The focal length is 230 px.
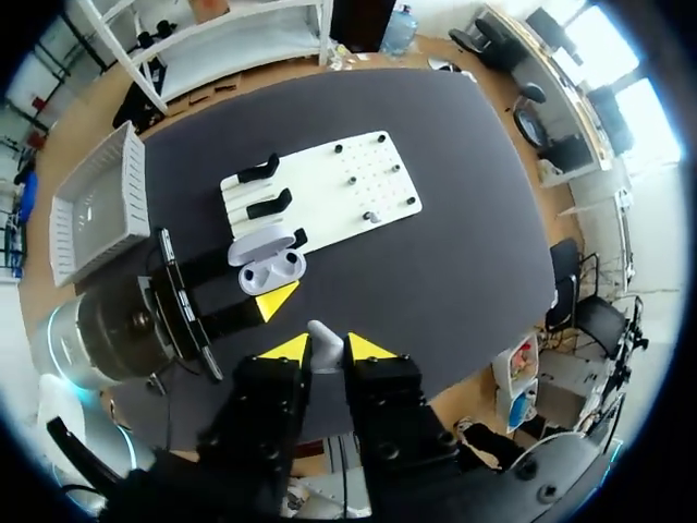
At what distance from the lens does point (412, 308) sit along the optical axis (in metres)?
0.351

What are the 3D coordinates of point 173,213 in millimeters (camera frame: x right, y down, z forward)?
(-278, -71, 324)

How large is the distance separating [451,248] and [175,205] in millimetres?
487

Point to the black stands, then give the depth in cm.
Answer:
(269, 203), 31.4 cm

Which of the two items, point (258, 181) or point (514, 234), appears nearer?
point (258, 181)

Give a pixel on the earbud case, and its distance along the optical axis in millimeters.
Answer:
(269, 265), 157 millimeters

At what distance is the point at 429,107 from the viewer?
0.388m

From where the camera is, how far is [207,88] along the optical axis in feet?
3.470

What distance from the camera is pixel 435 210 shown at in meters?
0.368

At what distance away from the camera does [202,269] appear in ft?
0.525

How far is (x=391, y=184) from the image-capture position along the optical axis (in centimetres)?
35.6

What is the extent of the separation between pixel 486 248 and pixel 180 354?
0.485 m

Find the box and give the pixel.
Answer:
(104,201)

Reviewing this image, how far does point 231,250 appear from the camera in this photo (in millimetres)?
142

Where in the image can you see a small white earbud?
[323,332]

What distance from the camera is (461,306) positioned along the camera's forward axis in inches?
14.21

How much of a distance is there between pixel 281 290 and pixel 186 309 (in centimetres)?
8.0

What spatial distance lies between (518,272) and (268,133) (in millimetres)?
575

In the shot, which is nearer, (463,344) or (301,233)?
(301,233)

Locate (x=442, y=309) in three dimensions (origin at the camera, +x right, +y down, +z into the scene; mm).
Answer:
(186, 96, 357)

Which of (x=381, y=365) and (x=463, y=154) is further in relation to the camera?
(x=463, y=154)

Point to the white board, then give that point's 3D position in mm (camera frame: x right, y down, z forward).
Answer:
[349, 180], at (23, -114, 343)
